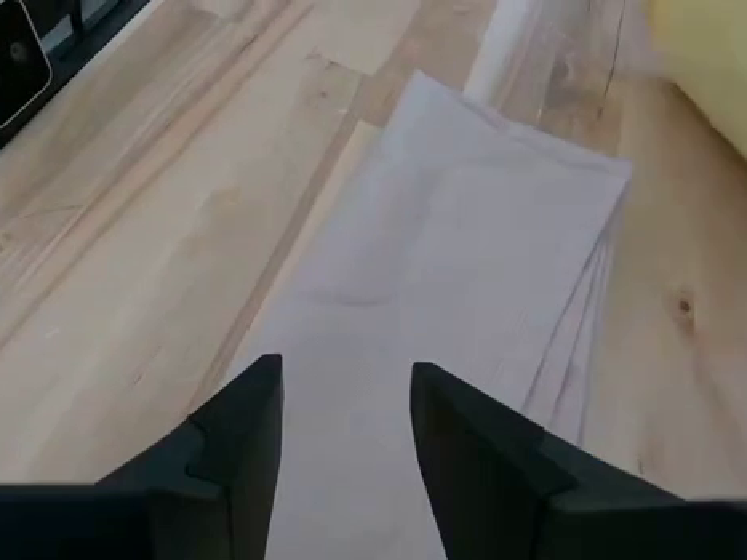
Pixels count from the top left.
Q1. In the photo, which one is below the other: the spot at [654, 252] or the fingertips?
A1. The fingertips.

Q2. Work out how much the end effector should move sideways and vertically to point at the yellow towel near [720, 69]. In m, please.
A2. Right by 0.194 m; up by 0.069 m.

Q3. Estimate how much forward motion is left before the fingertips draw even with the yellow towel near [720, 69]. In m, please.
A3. 0.175 m.

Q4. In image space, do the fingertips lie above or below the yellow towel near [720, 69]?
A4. Below.

